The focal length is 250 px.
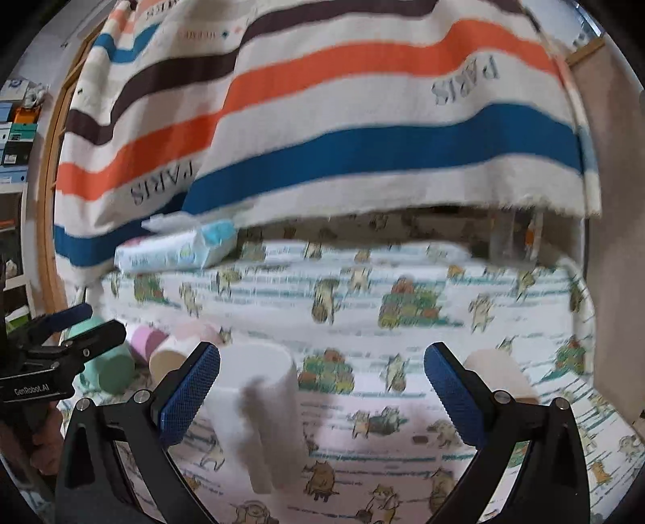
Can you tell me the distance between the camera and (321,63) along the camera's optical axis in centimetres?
25.3

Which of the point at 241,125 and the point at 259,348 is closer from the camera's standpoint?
the point at 259,348

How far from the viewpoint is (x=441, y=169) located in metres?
0.276

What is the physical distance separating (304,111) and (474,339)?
378 mm

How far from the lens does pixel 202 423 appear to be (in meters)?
0.217

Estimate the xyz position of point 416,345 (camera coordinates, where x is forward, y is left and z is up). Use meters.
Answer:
(0.282, -0.117, -0.091)

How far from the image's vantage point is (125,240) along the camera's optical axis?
13.53 inches

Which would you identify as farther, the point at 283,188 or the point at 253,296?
the point at 283,188

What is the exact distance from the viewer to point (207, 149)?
365 millimetres

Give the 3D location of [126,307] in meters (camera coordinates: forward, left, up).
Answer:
(0.350, 0.364, -0.066)

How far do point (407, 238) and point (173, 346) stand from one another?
0.379 m

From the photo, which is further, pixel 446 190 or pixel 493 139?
pixel 446 190

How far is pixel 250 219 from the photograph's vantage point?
0.383 m

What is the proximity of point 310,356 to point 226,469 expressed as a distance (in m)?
0.182

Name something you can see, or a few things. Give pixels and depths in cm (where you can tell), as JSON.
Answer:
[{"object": "beige cup", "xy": [500, 375], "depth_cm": 18.4}, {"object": "clear container", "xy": [512, 238]}, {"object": "handle", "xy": [258, 407], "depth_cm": 13.7}]

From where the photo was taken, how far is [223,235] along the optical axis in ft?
1.187

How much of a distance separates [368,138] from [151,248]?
1.116 feet

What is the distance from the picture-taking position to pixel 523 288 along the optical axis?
247mm
